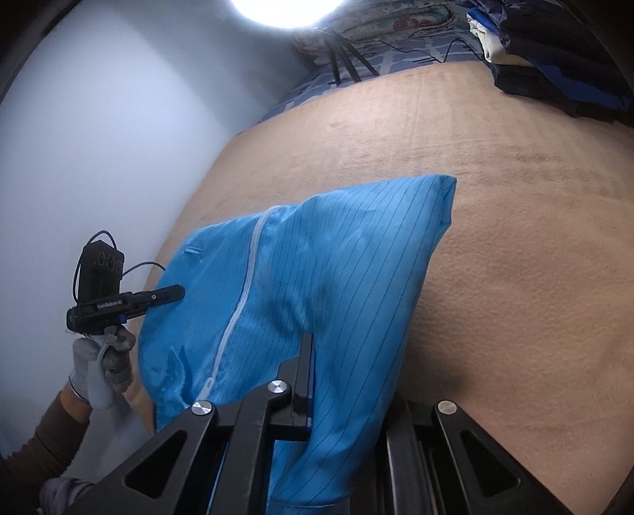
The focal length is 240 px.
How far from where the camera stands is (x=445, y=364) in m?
0.123

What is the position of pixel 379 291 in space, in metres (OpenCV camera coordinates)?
(0.022, 0.008, 0.083)

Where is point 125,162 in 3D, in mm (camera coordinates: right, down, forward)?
(-496, -275, 441)

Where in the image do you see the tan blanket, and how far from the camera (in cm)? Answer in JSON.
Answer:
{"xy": [515, 278], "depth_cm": 11.9}

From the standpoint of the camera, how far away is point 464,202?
0.540 ft

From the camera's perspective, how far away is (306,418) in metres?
0.067

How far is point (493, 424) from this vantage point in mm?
88

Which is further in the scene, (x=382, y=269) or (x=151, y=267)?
(x=151, y=267)

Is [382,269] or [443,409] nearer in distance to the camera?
[443,409]

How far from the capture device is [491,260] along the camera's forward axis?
0.135 metres

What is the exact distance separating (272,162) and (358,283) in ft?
1.170

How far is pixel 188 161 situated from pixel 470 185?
696mm

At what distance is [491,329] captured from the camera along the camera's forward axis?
0.116 metres

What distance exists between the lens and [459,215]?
163mm

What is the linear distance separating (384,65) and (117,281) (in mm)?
785

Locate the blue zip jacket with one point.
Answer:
[337,257]

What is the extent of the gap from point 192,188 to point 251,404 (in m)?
0.702

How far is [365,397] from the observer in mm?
70

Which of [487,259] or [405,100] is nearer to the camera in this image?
[487,259]
